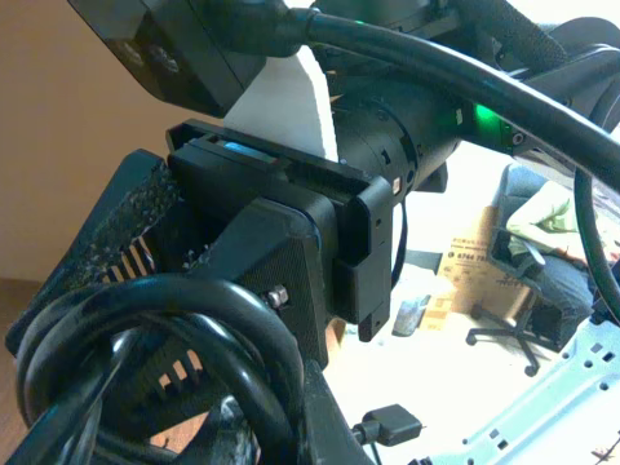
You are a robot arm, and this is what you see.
- From the camera's point of view, which is nearer: the spot at pixel (248,311) or the spot at pixel (506,284)?
- The spot at pixel (248,311).
- closest to cam between the spot at pixel (5,122) and the spot at pixel (304,373)?
- The spot at pixel (304,373).
- If I'm looking through this camera, how far away is the spot at pixel (500,246)? Use centimetres. Round it.
- 248 cm.
